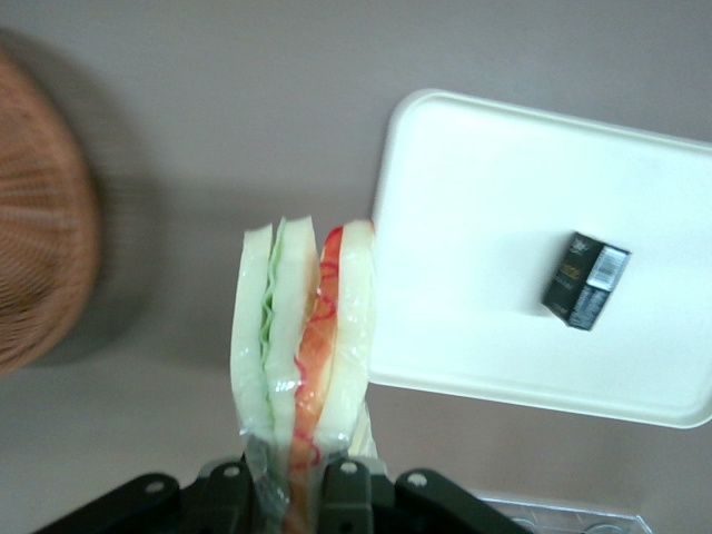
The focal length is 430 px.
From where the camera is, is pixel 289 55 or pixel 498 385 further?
pixel 498 385

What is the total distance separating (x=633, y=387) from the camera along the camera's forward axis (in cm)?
42.5

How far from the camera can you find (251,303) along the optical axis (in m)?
0.13

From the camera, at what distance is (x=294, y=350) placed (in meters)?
0.12

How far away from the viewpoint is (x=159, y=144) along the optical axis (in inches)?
14.10

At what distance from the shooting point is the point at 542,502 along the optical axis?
466 mm

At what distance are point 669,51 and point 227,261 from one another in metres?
0.40

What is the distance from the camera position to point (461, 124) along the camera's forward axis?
35.4cm

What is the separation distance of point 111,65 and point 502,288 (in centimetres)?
37.8

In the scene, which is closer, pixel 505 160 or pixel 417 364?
pixel 505 160

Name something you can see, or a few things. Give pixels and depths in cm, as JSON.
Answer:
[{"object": "sandwich", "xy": [306, 334], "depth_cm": 12.3}, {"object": "basket", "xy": [39, 223], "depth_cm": 36.5}]

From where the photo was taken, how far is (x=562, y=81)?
346 millimetres

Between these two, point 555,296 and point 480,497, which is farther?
point 480,497

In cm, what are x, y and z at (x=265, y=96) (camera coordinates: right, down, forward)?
(-7.6, -14.3, 35.0)

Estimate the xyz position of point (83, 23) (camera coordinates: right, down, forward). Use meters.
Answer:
(-0.213, -0.193, 0.333)

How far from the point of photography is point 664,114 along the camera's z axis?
0.35 metres

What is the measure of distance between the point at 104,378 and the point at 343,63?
368 millimetres

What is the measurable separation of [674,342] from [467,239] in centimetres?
23.0
